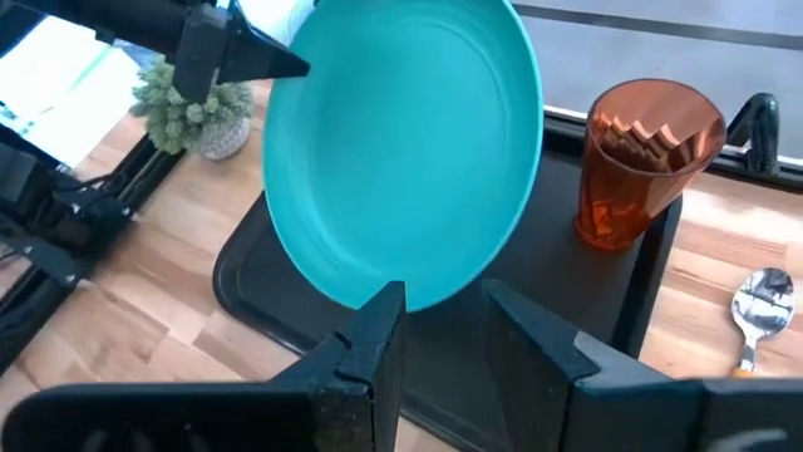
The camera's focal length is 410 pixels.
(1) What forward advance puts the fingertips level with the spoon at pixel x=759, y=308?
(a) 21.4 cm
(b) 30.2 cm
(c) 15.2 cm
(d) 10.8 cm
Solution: (a) 21.4 cm
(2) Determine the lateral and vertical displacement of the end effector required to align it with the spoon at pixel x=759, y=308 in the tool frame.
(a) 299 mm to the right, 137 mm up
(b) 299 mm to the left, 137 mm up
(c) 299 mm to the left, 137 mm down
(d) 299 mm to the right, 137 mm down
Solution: (d) 299 mm to the right, 137 mm down
